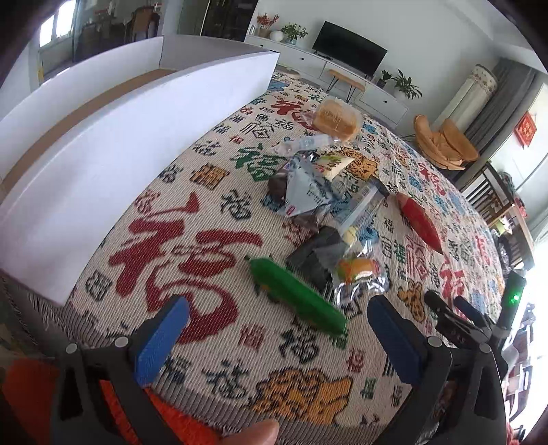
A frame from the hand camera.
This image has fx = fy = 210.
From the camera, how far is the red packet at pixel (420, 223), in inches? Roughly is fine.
About 11 in.
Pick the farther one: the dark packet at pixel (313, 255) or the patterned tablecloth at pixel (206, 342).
Looks like the dark packet.
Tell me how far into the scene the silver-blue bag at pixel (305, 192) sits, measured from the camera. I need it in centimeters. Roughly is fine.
Looks like 20 cm.
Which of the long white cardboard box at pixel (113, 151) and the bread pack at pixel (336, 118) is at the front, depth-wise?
The closer one is the long white cardboard box.
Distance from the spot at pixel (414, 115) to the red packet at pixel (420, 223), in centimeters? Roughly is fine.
About 287 cm apart.
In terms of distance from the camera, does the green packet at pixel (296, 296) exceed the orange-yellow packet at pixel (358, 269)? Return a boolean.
False
